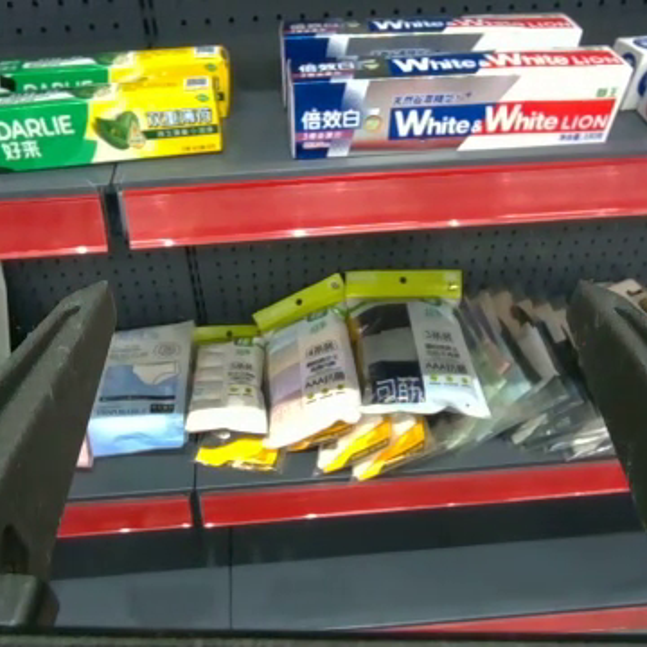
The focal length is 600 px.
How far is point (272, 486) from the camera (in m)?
0.706
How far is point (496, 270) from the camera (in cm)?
85.3
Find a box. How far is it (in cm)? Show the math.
Position in the image: (496, 99)
Opposite edges: (291, 110), (619, 93)
Size in pixels = sqrt((619 - 291)**2 + (110 - 93)**2) = 328 px
Physical size ~ 22.4 cm
Distance from the camera = focal length * physical size / size in pixels = 600 * 22.4 / 328 = 41.0 cm
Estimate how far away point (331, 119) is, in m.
0.402
